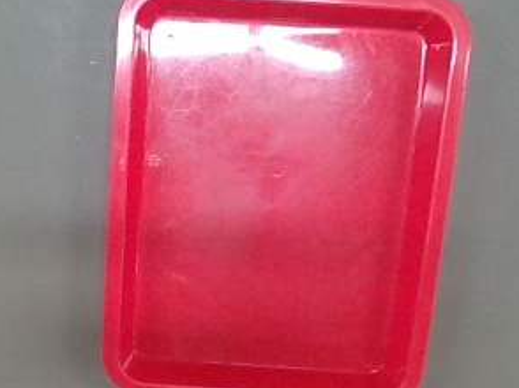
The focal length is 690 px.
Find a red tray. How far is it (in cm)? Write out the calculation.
Location: (276, 196)
Edges: (110, 184), (449, 205)
Span in the image = sqrt((449 - 110)**2 + (205 - 184)**2) = 340 px
True span ~ 26.5 cm
Depth = focal length * true span / span in the image = 690 * 26.5 / 340 = 53.8 cm
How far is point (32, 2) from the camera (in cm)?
53.6
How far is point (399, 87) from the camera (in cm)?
53.9
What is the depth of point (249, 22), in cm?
53.2
